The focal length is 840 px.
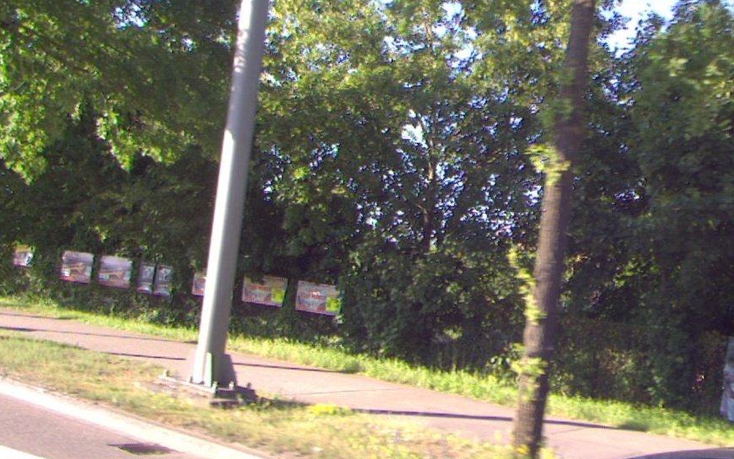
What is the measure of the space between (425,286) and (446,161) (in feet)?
12.9

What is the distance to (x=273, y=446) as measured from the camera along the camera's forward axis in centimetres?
781

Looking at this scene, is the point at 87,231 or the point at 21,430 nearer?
the point at 21,430

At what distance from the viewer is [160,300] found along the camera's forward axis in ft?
80.7

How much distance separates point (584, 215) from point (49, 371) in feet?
31.7

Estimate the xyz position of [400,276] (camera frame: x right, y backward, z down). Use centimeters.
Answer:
(79, -1936, 104)

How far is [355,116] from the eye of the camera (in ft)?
58.0

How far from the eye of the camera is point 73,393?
994 centimetres

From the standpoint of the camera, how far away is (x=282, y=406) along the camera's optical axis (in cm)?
1082

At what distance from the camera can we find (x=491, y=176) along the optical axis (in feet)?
57.5

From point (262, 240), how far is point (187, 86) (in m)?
6.68

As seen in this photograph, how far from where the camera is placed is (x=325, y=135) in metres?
17.2

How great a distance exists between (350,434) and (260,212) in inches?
578

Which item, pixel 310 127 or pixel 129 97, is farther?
pixel 310 127

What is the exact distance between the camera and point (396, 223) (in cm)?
1852

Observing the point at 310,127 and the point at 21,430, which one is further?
the point at 310,127

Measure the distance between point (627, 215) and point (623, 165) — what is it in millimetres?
1058

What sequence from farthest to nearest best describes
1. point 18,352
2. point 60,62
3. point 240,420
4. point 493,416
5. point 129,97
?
point 60,62 → point 129,97 → point 18,352 → point 493,416 → point 240,420

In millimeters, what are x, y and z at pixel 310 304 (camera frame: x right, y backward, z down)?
(-1396, -21900, 1864)

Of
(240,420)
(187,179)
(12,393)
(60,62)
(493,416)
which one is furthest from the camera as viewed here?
(187,179)

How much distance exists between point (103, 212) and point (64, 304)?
363 cm

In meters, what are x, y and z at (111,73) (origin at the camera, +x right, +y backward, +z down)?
(-3.92, -14.39, -2.30)

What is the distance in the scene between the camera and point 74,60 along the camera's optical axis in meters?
15.4
